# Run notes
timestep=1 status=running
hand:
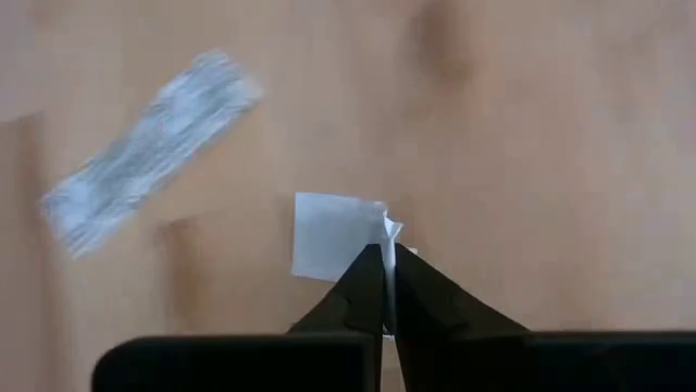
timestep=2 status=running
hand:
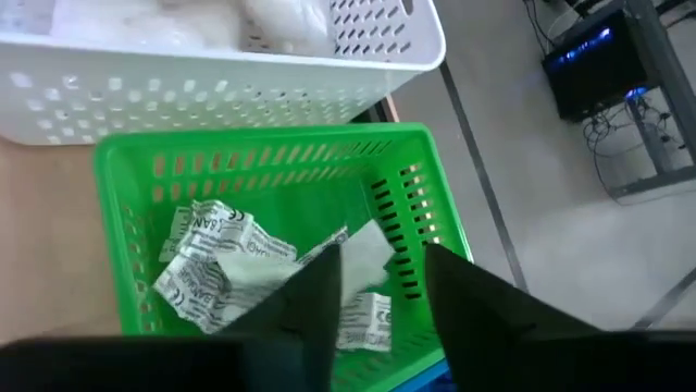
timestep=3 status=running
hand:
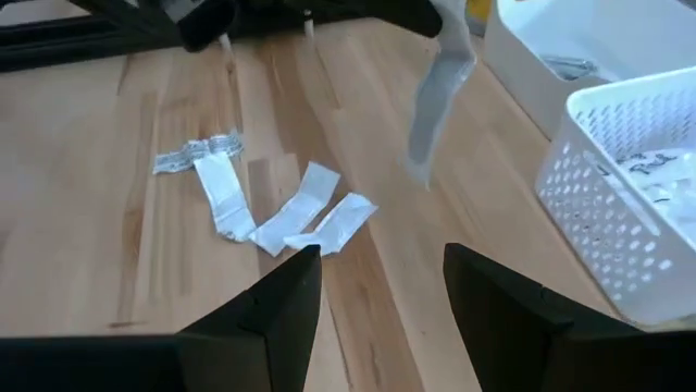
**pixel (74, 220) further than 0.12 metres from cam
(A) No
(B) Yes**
B

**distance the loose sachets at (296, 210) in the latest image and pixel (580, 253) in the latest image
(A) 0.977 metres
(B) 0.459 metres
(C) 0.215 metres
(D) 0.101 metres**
C

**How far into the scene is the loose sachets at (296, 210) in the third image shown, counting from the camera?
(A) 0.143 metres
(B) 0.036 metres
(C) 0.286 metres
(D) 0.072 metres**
C

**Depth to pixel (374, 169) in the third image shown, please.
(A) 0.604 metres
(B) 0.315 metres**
B

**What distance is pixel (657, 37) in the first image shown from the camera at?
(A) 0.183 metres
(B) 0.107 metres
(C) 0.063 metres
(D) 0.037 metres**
B

